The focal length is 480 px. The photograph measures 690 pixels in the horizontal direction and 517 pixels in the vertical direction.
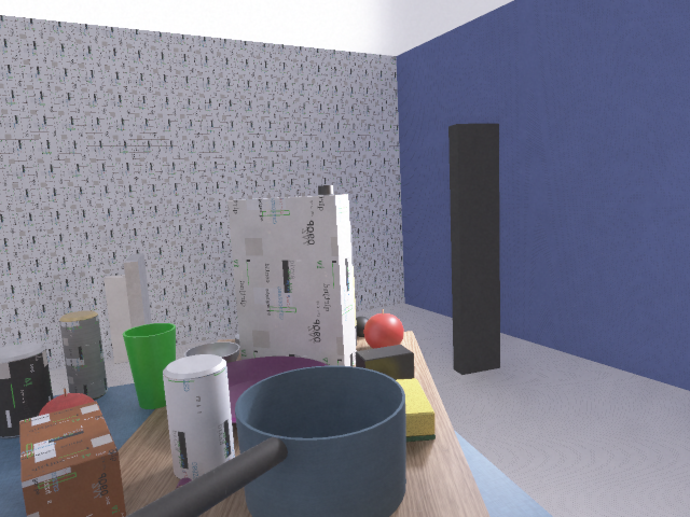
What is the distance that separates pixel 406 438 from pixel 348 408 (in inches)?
3.07

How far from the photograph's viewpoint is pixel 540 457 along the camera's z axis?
2.111 metres

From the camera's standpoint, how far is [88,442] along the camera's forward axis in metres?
0.467

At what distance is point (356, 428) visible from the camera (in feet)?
1.848

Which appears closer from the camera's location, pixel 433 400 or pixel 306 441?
pixel 306 441

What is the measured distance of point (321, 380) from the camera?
0.564m

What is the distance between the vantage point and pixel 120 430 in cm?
63.8

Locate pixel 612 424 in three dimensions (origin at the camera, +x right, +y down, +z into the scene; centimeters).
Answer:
(132.3, 82.3, 235.4)

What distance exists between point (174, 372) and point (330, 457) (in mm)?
197

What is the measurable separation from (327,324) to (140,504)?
0.382 m

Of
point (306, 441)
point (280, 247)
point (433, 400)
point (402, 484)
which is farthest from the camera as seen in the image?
point (280, 247)

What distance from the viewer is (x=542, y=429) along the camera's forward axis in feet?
7.703

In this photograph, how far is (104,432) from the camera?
48.5 centimetres

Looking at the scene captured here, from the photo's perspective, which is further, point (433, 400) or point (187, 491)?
point (433, 400)

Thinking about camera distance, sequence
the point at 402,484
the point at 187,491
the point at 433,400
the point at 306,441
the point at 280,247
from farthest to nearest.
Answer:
the point at 280,247
the point at 433,400
the point at 402,484
the point at 306,441
the point at 187,491

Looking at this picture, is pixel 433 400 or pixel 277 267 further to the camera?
pixel 277 267

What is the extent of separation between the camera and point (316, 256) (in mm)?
776

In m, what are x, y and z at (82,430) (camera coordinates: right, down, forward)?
(-0.271, 0.177, 0.492)

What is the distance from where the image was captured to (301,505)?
410 millimetres

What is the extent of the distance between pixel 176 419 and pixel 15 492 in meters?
0.196

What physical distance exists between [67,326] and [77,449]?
316 mm

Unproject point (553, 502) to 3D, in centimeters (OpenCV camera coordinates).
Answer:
(79.2, 92.8, 181.1)
